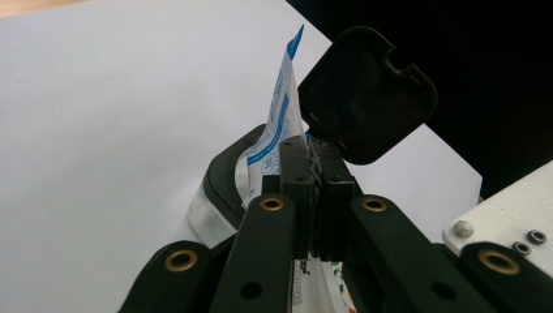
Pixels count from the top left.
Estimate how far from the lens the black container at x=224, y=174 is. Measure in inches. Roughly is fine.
That's 7 in.
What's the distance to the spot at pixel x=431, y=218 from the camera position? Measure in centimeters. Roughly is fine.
The depth is 34 cm.
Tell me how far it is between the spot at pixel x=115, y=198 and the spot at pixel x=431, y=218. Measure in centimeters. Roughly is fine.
Somewhere around 34 cm.
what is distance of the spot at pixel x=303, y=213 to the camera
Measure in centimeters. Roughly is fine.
Estimated at 8 cm.
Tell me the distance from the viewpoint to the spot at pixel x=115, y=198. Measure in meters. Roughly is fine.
It's about 0.21 m away.
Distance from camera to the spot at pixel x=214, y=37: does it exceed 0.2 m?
yep
